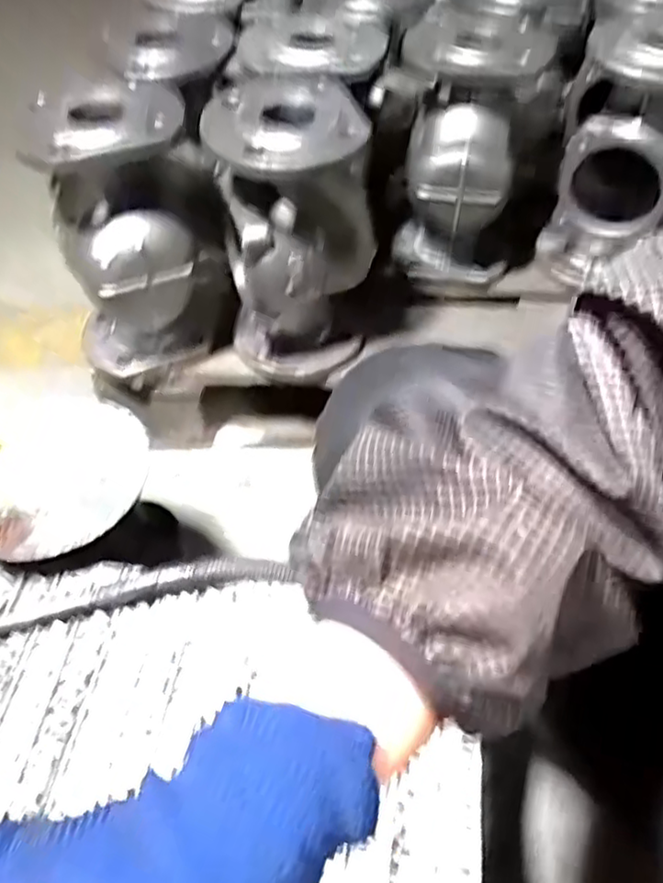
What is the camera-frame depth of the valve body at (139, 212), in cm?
72.5
